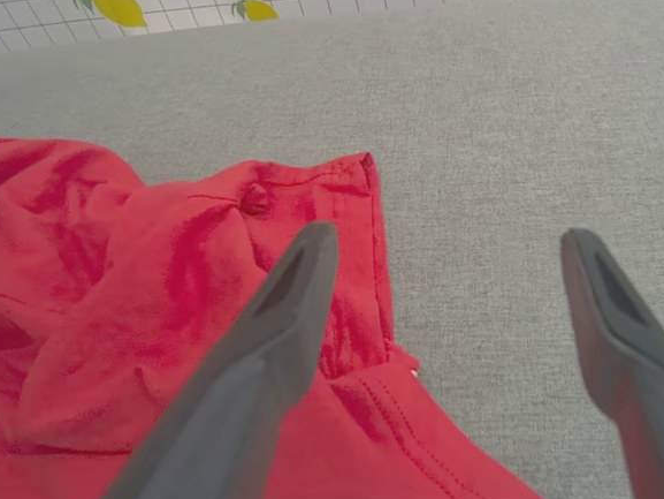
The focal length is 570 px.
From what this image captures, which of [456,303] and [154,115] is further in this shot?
[154,115]

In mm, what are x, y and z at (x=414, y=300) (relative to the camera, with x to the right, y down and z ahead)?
(34, 21, 236)

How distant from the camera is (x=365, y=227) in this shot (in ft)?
0.84

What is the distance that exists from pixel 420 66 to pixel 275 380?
0.31m

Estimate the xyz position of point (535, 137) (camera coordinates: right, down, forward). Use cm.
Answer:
(10.5, -5.7, 28.1)

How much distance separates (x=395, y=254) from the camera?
0.25 meters

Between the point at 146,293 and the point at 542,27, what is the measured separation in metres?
0.30

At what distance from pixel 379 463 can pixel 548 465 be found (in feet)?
0.20

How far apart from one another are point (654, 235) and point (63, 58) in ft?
1.53

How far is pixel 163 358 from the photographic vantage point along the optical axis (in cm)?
20.8

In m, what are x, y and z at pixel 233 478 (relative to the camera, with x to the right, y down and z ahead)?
(-0.011, 0.027, 0.072)

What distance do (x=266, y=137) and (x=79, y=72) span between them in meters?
0.21

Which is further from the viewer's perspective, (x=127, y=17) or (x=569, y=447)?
(x=127, y=17)

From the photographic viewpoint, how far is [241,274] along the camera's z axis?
0.700 feet

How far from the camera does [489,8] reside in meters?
0.41

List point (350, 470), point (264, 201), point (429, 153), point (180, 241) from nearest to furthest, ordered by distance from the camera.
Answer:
point (350, 470) → point (180, 241) → point (264, 201) → point (429, 153)

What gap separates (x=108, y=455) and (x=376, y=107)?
21.7 centimetres

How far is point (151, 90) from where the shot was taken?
1.335ft

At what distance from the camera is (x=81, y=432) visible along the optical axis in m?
0.21

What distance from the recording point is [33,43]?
1.13 meters

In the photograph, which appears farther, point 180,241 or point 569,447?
point 180,241

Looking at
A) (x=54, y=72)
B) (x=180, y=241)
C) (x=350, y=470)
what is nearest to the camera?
(x=350, y=470)

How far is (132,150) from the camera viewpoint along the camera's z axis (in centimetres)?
35.6
